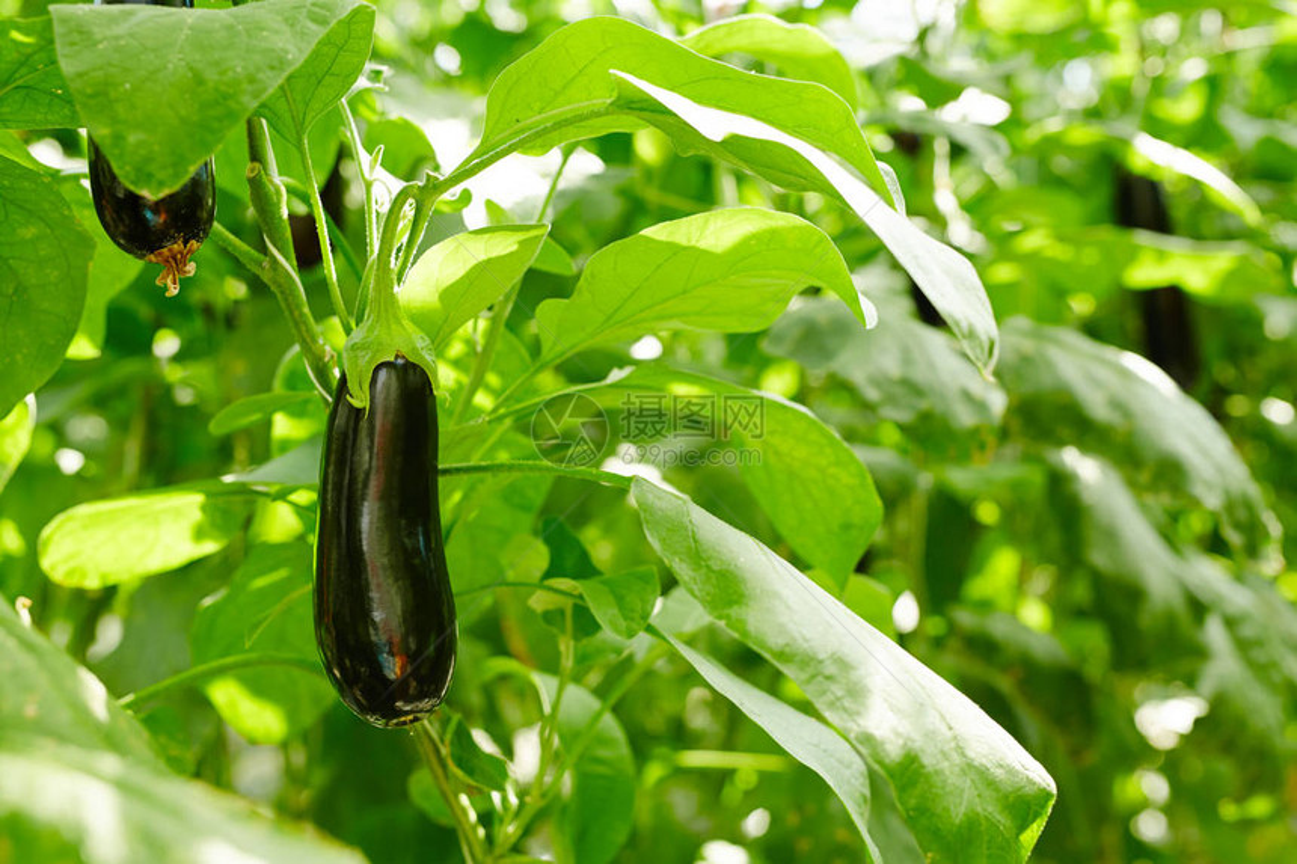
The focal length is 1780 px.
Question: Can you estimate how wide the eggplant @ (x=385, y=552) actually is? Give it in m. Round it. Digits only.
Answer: 0.05

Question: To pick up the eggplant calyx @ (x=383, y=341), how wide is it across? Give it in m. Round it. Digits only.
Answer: 0.04

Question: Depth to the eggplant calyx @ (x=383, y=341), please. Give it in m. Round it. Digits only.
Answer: 0.74

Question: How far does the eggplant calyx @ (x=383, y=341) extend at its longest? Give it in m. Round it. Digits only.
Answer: 0.06

